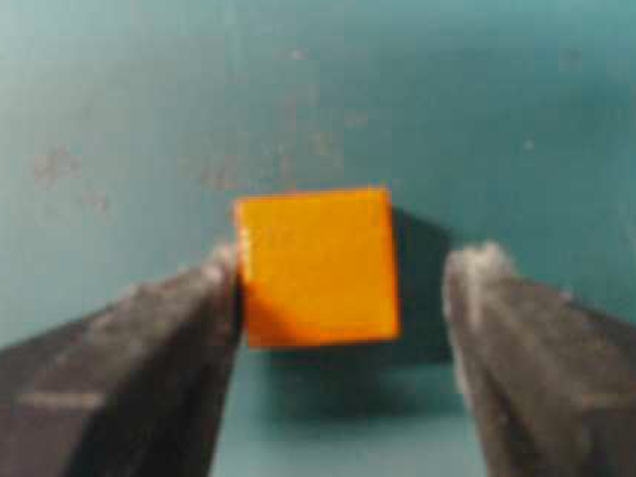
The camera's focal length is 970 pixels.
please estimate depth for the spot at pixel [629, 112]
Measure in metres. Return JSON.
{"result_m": 0.189}
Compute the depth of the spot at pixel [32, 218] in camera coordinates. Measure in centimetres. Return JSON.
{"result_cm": 18.5}
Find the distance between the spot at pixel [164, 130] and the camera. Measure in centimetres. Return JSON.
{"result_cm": 18.7}
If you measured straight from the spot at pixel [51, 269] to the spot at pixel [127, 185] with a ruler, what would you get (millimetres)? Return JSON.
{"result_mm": 21}
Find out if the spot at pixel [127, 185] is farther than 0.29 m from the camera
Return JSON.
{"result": false}
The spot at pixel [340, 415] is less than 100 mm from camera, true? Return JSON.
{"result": false}
